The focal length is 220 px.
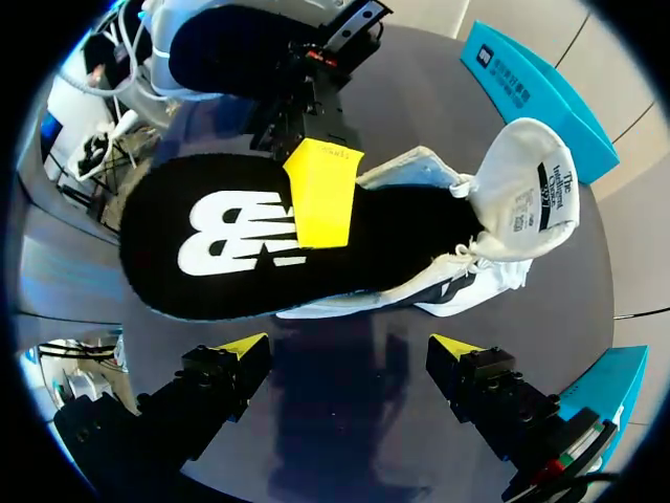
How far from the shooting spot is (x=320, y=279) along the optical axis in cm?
7.6

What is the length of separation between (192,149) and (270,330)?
0.942ft

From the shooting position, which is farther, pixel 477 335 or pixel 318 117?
pixel 477 335

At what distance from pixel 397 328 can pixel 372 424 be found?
0.11 meters

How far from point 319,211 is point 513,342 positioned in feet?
0.89

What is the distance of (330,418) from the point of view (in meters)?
0.18

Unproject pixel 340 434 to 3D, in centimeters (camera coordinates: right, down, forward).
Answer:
(-0.9, 18.0, 17.2)

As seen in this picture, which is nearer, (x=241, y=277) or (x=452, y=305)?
(x=241, y=277)

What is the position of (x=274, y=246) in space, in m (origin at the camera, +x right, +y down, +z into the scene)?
(-0.024, -0.004, 0.067)

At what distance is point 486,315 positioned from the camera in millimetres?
204

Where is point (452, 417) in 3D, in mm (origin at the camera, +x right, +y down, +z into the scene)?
(116, 178, 178)

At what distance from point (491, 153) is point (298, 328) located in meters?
0.20

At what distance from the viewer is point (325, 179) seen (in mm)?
71

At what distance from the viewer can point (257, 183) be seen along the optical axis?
0.07 m

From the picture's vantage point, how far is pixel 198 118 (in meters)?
0.26

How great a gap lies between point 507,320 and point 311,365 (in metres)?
0.22

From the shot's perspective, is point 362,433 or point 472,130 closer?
point 362,433

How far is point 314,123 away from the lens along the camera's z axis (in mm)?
67

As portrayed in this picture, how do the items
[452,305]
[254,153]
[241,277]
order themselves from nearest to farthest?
[241,277] < [452,305] < [254,153]

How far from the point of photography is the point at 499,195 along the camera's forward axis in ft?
0.32

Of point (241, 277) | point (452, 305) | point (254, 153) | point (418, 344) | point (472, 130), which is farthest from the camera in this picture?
point (472, 130)

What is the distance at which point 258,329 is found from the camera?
194 mm
